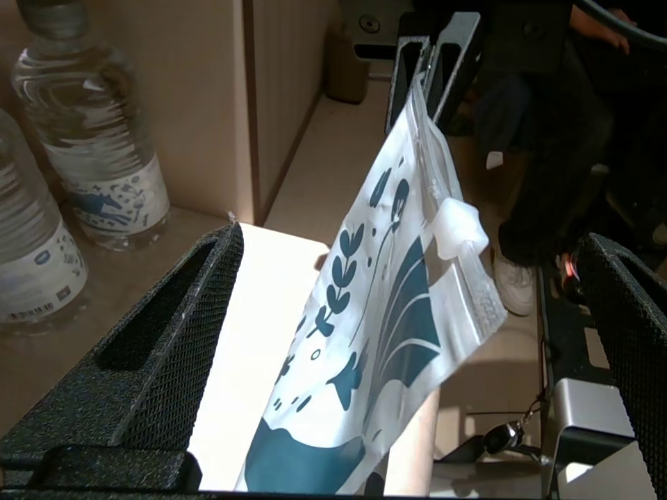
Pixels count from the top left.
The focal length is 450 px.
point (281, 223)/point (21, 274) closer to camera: Point (21, 274)
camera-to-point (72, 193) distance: 0.347 metres
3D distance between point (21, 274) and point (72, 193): 0.080 metres
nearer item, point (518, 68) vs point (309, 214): Point (518, 68)
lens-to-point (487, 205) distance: 1.670 metres
